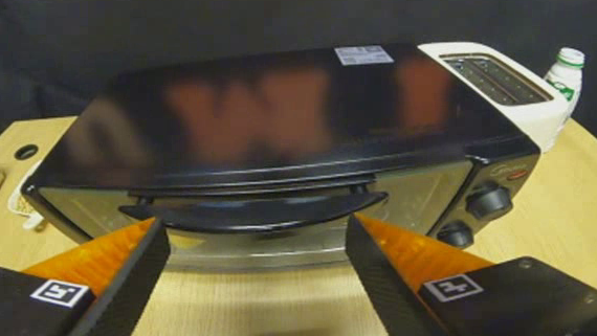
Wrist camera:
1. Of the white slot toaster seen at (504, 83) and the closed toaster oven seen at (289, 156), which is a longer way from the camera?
white slot toaster
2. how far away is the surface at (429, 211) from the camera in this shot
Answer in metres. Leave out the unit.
0.245
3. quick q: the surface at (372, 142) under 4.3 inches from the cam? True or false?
false
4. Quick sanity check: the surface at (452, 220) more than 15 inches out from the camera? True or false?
false
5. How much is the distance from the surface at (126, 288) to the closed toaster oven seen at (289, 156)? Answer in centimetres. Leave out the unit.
13.6
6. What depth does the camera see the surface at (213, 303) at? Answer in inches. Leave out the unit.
12.9
